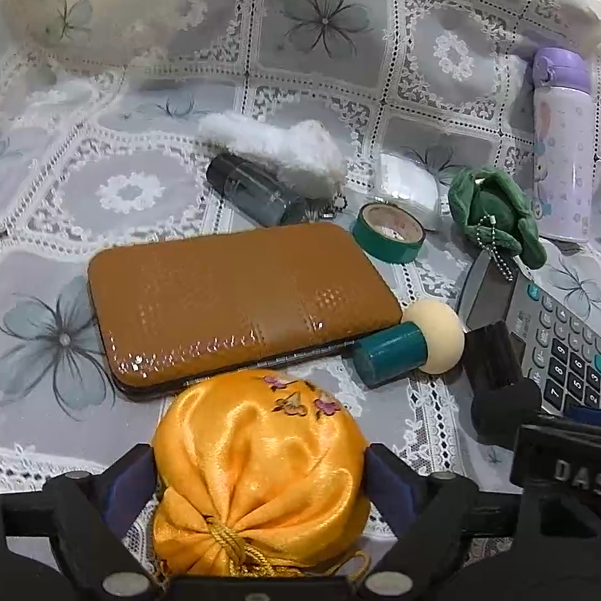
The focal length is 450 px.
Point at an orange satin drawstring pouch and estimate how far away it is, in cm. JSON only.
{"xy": [258, 467], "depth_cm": 11.3}
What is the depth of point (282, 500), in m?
0.108
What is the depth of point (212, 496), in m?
0.108
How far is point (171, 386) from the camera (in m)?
0.176
